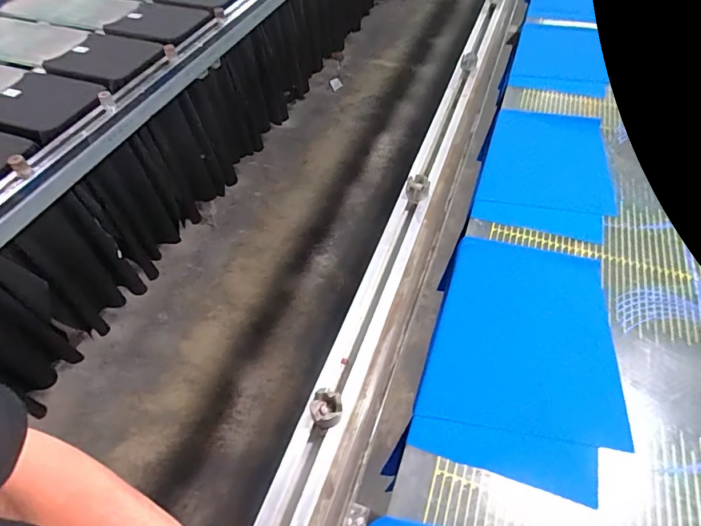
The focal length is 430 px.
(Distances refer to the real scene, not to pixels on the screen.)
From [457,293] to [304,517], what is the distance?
1.158 ft

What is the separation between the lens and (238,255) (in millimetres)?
1663

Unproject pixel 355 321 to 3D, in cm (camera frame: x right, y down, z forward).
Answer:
(0.7, 8.0, 59.3)

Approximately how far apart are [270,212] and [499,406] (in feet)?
4.75

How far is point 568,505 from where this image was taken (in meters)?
0.46

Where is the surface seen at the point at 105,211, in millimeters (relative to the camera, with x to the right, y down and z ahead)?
(-643, -134, 1131)

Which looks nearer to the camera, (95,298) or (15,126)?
(15,126)

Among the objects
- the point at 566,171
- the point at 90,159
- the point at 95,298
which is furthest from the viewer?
the point at 95,298

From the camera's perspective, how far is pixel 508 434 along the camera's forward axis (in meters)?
0.51

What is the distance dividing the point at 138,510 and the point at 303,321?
1.12 meters

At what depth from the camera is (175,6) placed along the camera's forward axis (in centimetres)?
129.9

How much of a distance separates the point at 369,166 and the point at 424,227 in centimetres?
130.6

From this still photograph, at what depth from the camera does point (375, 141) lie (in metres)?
2.03

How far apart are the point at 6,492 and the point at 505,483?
1.488 feet

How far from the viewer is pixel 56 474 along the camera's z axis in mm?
325

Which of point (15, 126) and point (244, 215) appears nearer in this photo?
point (15, 126)

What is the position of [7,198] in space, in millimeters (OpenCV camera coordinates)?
(-621, -117, 781)

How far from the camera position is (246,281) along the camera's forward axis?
1.59 metres

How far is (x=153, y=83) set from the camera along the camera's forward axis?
0.99m

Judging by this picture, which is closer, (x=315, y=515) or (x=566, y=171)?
(x=315, y=515)

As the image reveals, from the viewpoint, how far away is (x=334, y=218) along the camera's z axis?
68.18 inches

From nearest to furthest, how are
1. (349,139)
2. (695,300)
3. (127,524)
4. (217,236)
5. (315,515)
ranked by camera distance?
(127,524) < (315,515) < (695,300) < (217,236) < (349,139)

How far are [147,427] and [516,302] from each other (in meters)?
1.14
